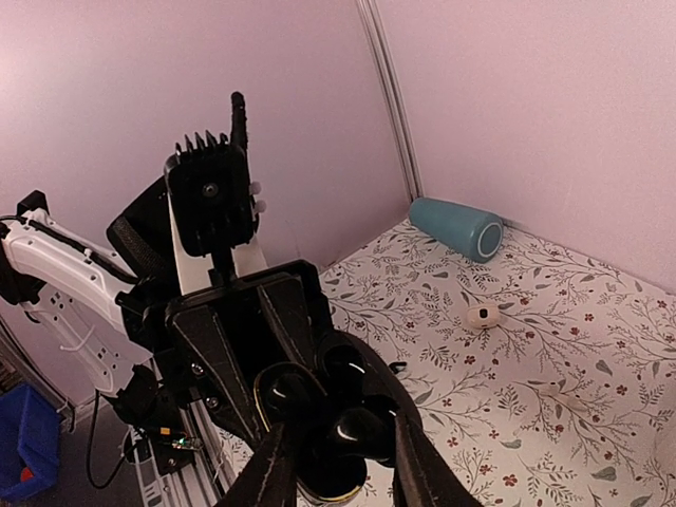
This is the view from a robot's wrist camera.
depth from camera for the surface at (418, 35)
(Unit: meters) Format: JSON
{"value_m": 0.647}

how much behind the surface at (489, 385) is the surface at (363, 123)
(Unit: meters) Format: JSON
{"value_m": 0.351}

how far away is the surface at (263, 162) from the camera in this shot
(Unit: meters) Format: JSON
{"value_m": 0.711}

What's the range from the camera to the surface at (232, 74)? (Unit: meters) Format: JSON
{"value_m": 0.615}

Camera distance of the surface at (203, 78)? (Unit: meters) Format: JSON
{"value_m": 0.589}

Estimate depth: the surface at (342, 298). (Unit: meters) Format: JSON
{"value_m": 0.705}

